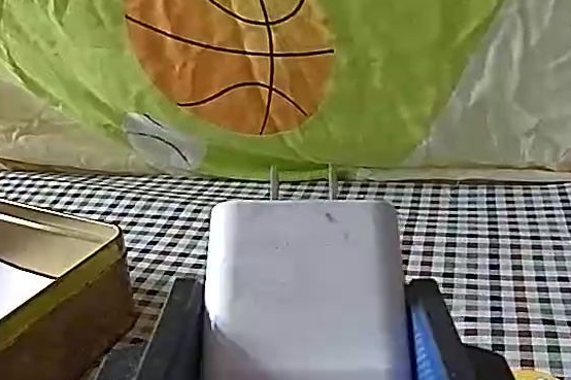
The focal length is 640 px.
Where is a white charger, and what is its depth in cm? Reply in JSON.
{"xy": [306, 350], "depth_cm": 10.0}
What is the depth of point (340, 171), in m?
0.48
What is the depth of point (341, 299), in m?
0.11
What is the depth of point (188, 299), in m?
0.11
